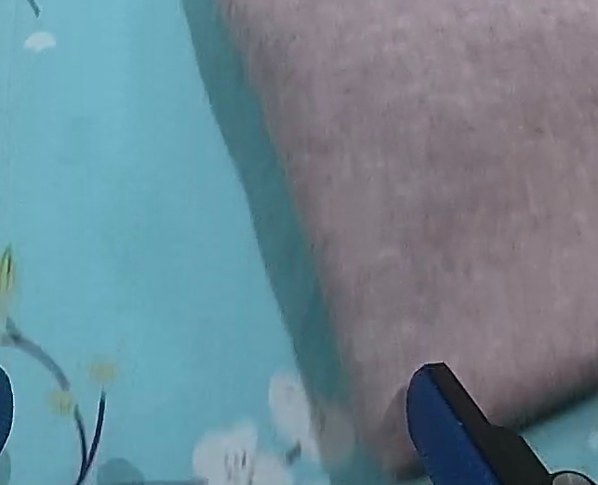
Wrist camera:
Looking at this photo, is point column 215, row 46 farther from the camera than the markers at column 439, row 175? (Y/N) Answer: Not in this picture.
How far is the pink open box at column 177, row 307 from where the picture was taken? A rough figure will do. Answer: Not found.
